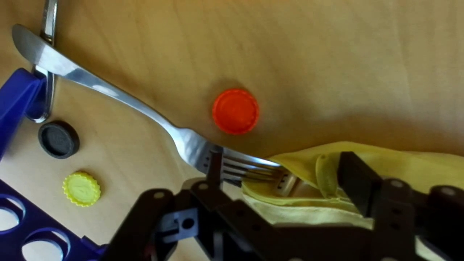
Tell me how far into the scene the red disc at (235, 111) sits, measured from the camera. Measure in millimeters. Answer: 180 millimeters
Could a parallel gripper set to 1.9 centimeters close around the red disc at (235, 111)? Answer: no
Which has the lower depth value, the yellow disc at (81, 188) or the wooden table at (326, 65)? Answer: the wooden table
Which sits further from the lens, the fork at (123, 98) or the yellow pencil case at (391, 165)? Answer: the fork
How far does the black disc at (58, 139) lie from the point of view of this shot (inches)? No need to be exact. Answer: 8 inches
